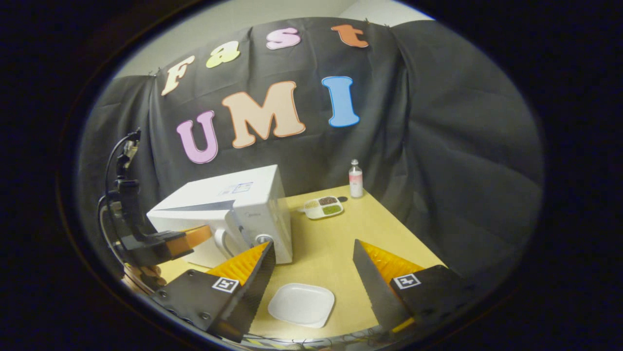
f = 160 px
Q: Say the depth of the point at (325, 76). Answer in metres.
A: approximately 0.569 metres
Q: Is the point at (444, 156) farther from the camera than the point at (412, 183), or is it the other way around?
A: the point at (412, 183)
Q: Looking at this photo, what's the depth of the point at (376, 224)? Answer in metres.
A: approximately 0.470 metres
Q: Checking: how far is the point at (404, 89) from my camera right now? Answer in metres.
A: approximately 0.559 metres
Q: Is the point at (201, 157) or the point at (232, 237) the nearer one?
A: the point at (232, 237)
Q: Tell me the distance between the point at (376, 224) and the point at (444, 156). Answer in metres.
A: approximately 0.477 metres
